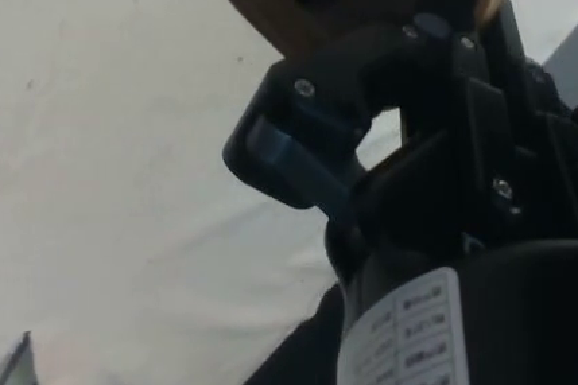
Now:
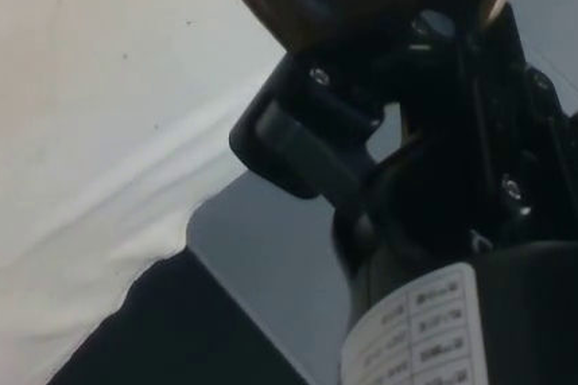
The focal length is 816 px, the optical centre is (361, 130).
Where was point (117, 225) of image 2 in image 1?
[287, 233]
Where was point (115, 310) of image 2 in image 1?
[309, 316]
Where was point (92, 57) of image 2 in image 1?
[201, 59]
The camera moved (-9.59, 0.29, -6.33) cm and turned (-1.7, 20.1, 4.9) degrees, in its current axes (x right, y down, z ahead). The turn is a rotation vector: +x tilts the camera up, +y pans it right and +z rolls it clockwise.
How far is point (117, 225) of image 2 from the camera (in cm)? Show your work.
Same point in image 1: (287, 233)
Lens distortion: small
Without the rotation = (287, 233) rotated by (1.7, -20.1, -4.9) degrees = (-14, 237)
Parallax in x = -14 - 117 = -131 px
Pixels from centre = -14 - 361 = -375 px
Depth = (focal length · move right - pixels from centre · move ahead) / parallax = (816 · (-9.59) - (-375) · (-6.33)) / (-131) = (-7825.44 - 2373.75) / (-131) = -10199.19 / (-131) = 77.9 cm
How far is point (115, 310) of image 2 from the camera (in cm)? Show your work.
Same point in image 1: (309, 316)
Lens distortion: small
Without the rotation = (309, 316) rotated by (1.7, -20.1, -4.9) degrees = (21, 322)
Parallax in x = 21 - 115 = -94 px
Pixels from centre = 21 - 361 = -340 px
Depth = (focal length · move right - pixels from centre · move ahead) / parallax = (816 · (-9.59) - (-340) · (-6.33)) / (-94) = (-7825.44 - 2152.2) / (-94) = -9977.64 / (-94) = 106.1 cm
